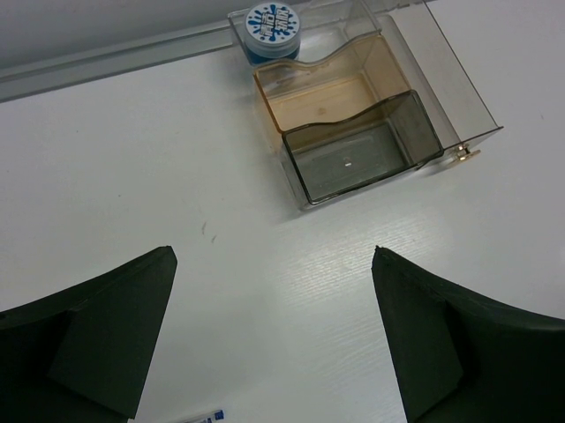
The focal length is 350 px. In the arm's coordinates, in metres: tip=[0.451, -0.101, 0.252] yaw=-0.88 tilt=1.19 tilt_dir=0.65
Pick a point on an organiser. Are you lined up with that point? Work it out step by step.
Organiser: pixel (364, 114)
Spot straight below the gripper: (260, 297)
Gap right in the image ≈ 0.112 m
Gap up in the image ≈ 0.193 m
Image right, in the arm's axes = (cos(yaw), sin(yaw)) = (cos(-0.88), sin(-0.88)) = (0.637, -0.771)
Image up, in the arm's axes = (-sin(yaw), cos(yaw)) = (0.771, 0.637)
Move = gap right · image right + gap up · image up = 0.112 · (0.637, -0.771) + 0.193 · (0.771, 0.637) = (0.220, 0.037) m
Goal = tip + move = (0.451, -0.101) + (0.220, 0.037) = (0.671, -0.064) m
Length of the move = √(0.220² + 0.037²) = 0.223 m
Lined up (within 0.02 m)? 0.223 ≥ 0.02, so no
